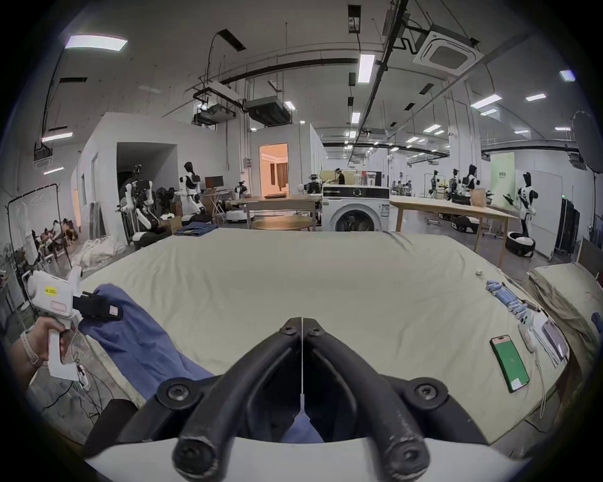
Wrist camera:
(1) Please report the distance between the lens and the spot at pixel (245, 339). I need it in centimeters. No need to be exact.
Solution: 33 cm
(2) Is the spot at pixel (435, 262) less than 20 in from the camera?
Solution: no
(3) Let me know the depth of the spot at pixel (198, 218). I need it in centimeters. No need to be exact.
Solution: 338 cm
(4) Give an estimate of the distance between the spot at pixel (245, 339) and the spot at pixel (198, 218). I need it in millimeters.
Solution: 3764 mm
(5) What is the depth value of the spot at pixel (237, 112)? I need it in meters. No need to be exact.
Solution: 4.99 m
